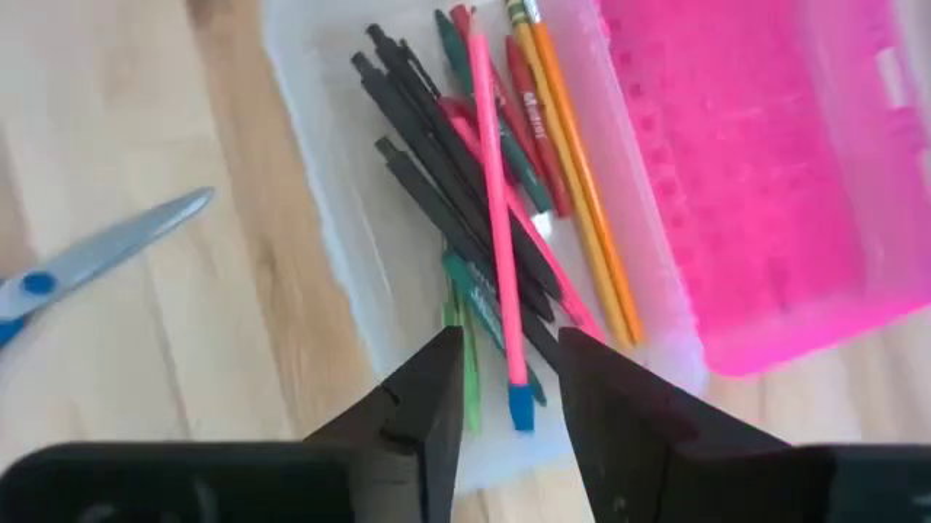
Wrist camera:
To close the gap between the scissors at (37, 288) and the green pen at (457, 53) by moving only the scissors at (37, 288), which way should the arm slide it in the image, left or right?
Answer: right
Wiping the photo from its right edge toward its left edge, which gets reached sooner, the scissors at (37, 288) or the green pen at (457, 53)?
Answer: the green pen
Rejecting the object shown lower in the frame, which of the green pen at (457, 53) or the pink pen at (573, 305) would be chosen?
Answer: the green pen
